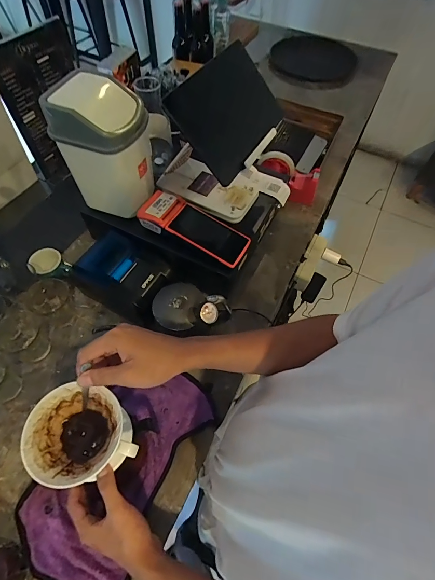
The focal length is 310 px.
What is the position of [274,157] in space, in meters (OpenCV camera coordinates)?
(0.143, -0.331, 0.776)

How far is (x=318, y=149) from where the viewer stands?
3.013 ft

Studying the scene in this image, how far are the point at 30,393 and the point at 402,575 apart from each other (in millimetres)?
609

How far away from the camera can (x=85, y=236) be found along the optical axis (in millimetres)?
730

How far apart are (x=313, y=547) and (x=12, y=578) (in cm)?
42.7

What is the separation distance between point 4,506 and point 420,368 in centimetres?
60.6

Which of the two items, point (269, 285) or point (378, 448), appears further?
point (269, 285)

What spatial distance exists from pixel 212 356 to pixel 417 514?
0.246 meters

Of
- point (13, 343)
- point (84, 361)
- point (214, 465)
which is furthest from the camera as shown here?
point (13, 343)

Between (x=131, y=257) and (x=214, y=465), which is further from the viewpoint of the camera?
(x=131, y=257)

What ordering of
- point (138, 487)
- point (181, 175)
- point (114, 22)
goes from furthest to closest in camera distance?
point (114, 22), point (181, 175), point (138, 487)

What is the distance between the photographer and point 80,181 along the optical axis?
600 mm

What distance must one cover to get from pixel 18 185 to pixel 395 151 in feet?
8.243

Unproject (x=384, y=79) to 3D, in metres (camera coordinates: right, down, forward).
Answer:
(0.712, -0.895, 1.325)

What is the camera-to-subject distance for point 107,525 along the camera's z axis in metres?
0.392

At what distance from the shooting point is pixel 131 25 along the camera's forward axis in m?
2.027

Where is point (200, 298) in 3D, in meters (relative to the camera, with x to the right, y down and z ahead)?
(-0.028, 0.014, 0.526)

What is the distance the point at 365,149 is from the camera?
234.8 cm

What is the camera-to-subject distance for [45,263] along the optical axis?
0.655 m

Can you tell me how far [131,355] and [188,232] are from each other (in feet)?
1.368

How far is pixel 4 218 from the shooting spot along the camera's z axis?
0.784 metres

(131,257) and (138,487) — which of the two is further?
(131,257)

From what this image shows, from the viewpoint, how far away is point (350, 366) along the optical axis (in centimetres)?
26.8
